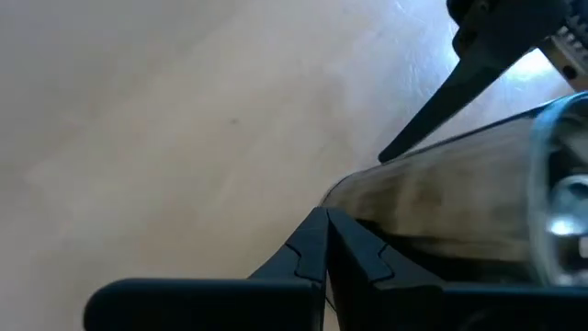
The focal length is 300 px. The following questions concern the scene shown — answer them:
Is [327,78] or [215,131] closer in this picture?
[215,131]

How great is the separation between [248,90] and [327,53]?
49 millimetres

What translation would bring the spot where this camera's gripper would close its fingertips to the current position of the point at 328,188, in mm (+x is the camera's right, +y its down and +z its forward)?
(4, -10, 28)

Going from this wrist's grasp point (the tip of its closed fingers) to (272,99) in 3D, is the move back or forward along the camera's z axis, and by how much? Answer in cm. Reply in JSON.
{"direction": "forward", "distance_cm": 2.7}

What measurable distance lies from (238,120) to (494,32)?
0.11 m

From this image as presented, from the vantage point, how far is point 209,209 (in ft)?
0.38

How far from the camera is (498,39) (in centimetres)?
11.7

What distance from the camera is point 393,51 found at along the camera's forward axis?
0.563 feet

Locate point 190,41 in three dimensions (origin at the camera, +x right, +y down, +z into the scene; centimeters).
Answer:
(-4.6, -5.5, 12.8)

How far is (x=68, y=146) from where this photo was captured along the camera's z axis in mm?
104

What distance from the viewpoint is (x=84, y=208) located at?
0.10 metres

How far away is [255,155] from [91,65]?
0.07 m

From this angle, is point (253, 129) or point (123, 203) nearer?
point (123, 203)

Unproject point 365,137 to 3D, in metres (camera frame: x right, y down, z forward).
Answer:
(0.035, -0.016, 0.152)

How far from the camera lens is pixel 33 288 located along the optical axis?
9.3 cm

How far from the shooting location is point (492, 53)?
0.12 meters

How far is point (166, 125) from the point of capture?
0.386 feet

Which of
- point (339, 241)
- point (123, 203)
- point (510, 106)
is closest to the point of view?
point (339, 241)

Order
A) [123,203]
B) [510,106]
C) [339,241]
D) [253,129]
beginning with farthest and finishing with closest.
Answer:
[510,106] → [253,129] → [123,203] → [339,241]

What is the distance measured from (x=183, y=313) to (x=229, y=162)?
0.300ft

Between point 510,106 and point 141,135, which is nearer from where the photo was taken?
point 141,135

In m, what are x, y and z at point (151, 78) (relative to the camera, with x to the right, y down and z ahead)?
(-0.059, -0.036, 0.119)

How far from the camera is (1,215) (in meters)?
0.09

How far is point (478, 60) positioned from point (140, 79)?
138 millimetres

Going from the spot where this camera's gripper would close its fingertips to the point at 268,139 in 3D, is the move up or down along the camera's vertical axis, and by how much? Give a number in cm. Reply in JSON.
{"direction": "up", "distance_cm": 3.2}

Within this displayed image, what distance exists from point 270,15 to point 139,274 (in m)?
0.13

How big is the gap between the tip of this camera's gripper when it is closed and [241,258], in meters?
0.04
